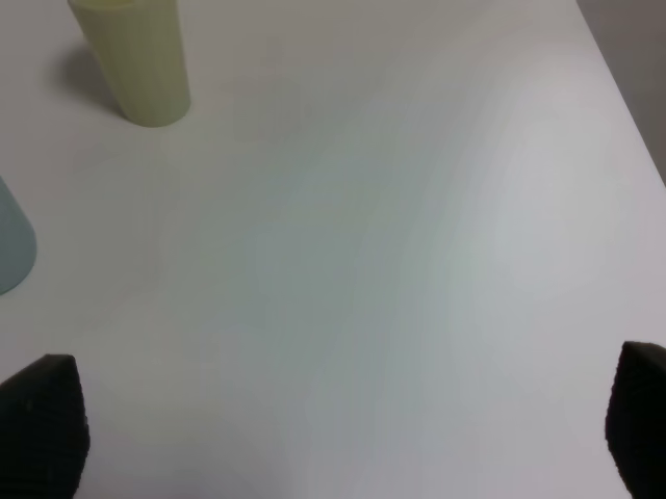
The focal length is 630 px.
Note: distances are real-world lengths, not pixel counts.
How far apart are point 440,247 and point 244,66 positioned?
0.794ft

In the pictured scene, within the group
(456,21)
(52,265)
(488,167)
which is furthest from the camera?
(456,21)

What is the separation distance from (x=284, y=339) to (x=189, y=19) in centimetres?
34.3

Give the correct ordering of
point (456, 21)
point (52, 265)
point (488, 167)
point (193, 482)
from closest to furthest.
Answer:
point (193, 482), point (52, 265), point (488, 167), point (456, 21)

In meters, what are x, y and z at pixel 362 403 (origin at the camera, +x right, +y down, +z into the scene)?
(0.016, 0.088, 0.365)

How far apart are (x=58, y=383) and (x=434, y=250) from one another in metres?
0.35

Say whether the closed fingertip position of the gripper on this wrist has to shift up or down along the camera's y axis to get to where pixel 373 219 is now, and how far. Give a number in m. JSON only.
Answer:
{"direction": "up", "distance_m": 0.052}

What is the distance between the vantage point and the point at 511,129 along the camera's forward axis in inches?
20.37

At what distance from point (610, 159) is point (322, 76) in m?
0.24

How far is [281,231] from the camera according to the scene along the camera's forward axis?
1.436ft

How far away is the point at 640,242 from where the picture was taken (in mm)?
453

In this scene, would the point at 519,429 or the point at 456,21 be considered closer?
the point at 519,429

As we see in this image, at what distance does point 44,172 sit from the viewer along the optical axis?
1.495 feet

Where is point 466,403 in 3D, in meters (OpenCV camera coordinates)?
(0.076, 0.089, 0.369)

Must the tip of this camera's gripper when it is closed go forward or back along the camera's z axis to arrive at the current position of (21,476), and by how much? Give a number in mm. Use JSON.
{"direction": "back", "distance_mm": 24}

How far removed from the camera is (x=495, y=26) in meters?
0.60

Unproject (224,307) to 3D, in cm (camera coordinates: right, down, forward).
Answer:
(-7.0, 3.6, 39.7)

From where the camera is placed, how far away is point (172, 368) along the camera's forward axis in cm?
37.0

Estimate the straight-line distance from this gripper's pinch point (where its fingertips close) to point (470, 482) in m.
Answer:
0.25

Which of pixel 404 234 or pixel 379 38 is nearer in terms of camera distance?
pixel 404 234

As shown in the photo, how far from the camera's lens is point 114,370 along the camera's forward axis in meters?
0.37

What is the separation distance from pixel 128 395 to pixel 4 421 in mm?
282

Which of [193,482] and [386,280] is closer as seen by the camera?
[193,482]

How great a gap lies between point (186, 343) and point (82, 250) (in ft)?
0.33

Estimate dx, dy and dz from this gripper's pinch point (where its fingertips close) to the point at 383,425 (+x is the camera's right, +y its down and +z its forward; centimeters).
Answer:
(2.5, 6.9, 23.8)

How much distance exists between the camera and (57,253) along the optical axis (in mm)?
414

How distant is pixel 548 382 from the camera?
1.251ft
